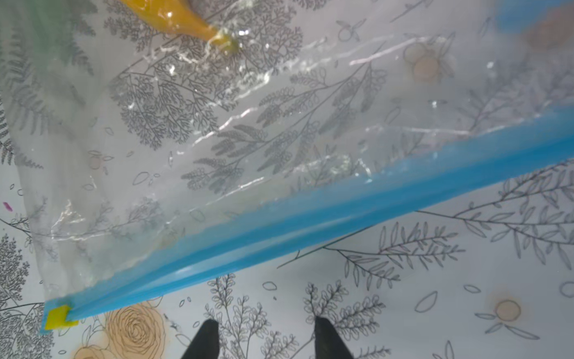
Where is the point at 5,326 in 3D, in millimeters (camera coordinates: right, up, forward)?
(-185, -90, 164)

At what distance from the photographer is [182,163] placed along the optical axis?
0.463ft

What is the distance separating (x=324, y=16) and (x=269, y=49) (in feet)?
0.092

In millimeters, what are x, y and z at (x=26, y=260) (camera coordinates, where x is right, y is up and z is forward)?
(-165, -48, 160)

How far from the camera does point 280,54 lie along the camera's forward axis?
13.1 centimetres

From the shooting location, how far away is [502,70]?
0.118 metres

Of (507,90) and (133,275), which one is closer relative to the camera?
(507,90)

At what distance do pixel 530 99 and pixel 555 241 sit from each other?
52mm

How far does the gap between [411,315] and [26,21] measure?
10.31 inches

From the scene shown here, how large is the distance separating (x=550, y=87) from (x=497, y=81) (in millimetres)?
18

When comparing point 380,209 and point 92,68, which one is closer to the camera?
point 380,209

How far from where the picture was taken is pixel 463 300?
123mm

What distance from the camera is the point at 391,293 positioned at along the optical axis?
5.00 inches

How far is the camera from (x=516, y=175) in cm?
11.8

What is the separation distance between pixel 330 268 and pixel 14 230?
0.646ft

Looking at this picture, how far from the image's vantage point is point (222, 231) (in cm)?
13.9

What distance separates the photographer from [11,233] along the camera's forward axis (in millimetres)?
161

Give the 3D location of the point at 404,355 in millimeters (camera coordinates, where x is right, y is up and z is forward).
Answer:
(51, -72, 127)

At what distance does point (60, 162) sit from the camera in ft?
0.505

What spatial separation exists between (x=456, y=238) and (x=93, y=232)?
7.30 inches

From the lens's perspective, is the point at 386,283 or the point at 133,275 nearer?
the point at 386,283
